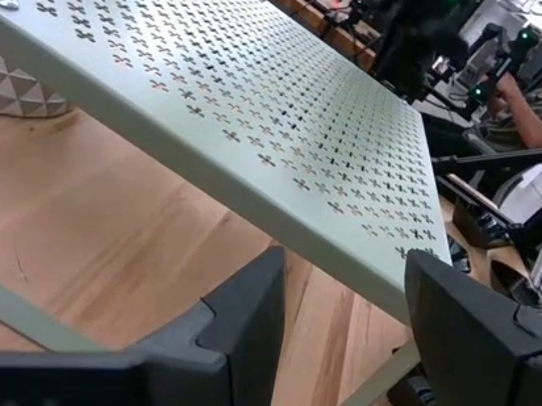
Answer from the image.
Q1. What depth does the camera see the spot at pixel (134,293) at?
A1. I'd estimate 0.272 m.

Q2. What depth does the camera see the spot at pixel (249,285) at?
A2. I'd estimate 0.082 m.

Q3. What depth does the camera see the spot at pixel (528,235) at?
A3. I'd estimate 0.780 m.

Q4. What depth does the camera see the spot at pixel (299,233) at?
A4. I'd estimate 0.152 m.

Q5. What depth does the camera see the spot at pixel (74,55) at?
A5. I'd estimate 0.147 m.

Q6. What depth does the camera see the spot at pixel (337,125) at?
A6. I'd estimate 0.237 m.

